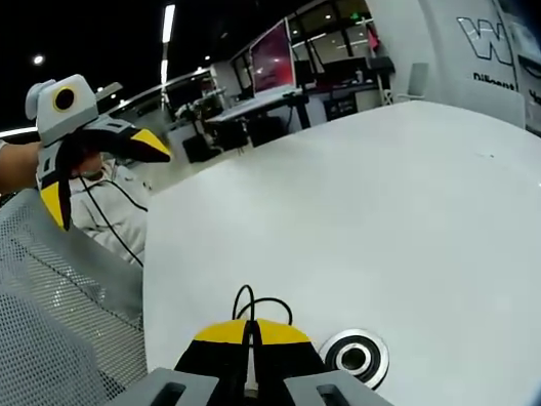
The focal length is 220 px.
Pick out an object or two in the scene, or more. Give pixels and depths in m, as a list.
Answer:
- wheel [354,355]: 0.090 m

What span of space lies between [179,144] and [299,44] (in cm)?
254.5

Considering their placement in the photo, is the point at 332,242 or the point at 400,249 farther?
the point at 332,242

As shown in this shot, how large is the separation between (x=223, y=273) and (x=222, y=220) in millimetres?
95

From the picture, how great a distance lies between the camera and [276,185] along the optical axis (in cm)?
32.7

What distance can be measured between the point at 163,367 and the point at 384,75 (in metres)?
2.507

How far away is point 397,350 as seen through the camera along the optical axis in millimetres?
96

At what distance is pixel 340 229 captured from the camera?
208 mm

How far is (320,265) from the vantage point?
178mm

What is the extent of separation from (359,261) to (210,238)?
17.0 centimetres

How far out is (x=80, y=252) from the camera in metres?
0.168

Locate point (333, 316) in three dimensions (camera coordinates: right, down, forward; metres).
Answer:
(0.046, 0.078, 0.133)

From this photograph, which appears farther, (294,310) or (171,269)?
(171,269)

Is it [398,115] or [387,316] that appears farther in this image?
[398,115]

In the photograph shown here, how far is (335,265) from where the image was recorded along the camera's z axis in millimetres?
173

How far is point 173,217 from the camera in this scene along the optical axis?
12.93 inches

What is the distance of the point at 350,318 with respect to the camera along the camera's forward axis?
12.8cm

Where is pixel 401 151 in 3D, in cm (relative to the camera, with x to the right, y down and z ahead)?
(22.7, -9.0, 32.0)
